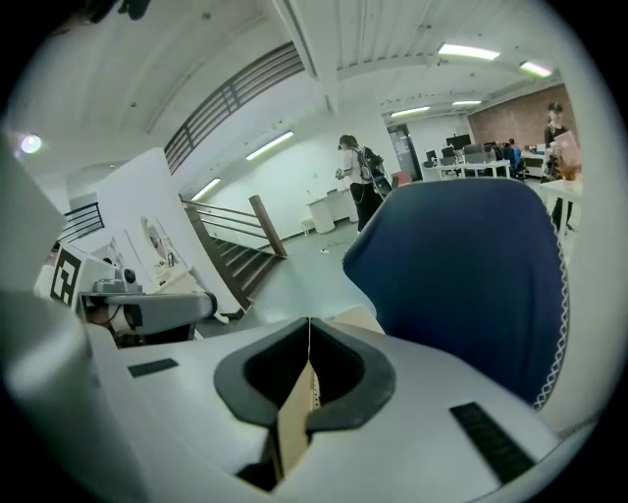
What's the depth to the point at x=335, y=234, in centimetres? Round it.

Looks like 293 centimetres.

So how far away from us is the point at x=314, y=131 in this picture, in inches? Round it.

Depth: 115 inches.

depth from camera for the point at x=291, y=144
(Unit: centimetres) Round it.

Its depth is about 312 centimetres.

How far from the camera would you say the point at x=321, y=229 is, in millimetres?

3329 millimetres.

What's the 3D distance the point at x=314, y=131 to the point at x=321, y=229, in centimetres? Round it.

Roughly 232 centimetres.

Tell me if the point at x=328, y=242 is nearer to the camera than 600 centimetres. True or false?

True

